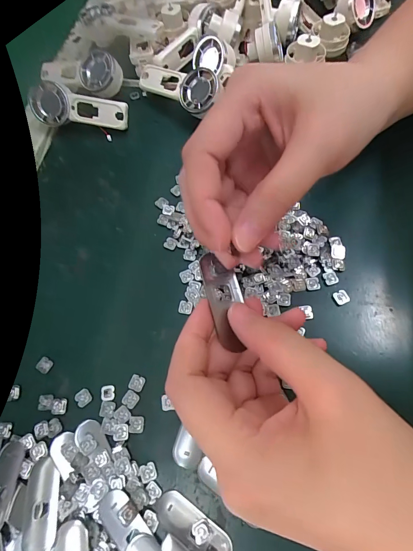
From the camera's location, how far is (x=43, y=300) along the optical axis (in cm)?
25.7

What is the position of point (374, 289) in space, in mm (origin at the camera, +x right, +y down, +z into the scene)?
(128, 11, 244)

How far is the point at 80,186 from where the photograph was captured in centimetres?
30.0

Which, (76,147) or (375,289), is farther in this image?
(76,147)

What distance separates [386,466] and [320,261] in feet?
0.549

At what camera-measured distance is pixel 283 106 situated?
0.139 metres

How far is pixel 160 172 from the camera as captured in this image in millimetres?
299

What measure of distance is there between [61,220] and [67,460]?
0.626 ft

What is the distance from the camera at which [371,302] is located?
0.239m

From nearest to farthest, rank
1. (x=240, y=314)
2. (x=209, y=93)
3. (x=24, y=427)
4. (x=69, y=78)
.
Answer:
1. (x=240, y=314)
2. (x=24, y=427)
3. (x=209, y=93)
4. (x=69, y=78)

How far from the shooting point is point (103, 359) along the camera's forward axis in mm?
235

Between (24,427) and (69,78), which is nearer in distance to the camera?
(24,427)

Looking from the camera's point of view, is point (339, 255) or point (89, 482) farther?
point (339, 255)

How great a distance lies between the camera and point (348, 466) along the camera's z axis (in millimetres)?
103

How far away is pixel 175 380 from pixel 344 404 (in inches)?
2.44

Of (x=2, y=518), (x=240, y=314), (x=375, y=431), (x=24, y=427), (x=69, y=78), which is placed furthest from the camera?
(x=69, y=78)

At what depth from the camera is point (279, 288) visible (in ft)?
0.803

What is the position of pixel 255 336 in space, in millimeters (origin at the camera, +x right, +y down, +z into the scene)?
(21, 26, 137)

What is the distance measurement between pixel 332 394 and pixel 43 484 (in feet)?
0.632

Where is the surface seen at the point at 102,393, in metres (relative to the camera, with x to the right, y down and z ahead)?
(-0.073, 0.083, 0.225)

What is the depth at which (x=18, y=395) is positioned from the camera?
229mm

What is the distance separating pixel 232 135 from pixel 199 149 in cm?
1.7

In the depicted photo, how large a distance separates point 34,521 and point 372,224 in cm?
31.1
